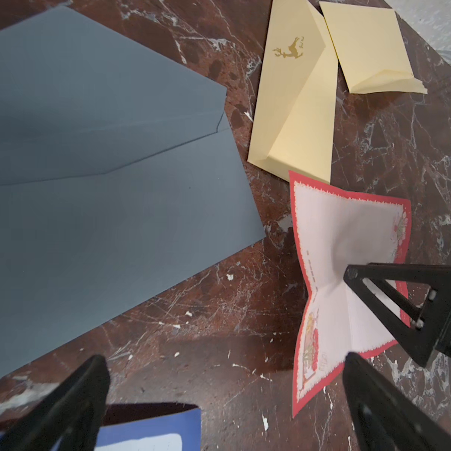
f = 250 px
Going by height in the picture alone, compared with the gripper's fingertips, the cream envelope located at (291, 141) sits higher.
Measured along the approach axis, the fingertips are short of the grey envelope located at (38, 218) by 7 centimetres.
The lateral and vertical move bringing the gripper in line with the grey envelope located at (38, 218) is 11 centimetres to the left and 3 centimetres up.
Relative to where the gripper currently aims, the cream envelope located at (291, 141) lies 7 centimetres to the right and 4 centimetres up.
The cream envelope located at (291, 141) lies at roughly 26 centimetres from the camera.
